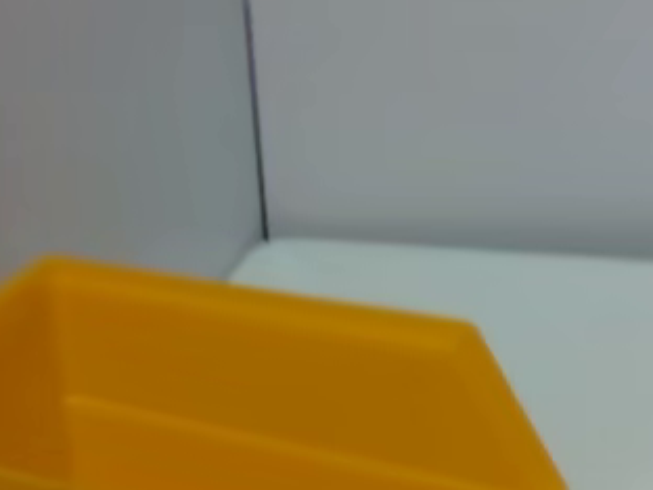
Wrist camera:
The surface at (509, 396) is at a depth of 441mm.
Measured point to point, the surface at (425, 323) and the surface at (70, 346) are 156mm apart.
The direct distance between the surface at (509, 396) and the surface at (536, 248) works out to 376mm.
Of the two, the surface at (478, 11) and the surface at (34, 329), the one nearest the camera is the surface at (34, 329).
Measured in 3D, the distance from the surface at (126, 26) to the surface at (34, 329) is 189mm.
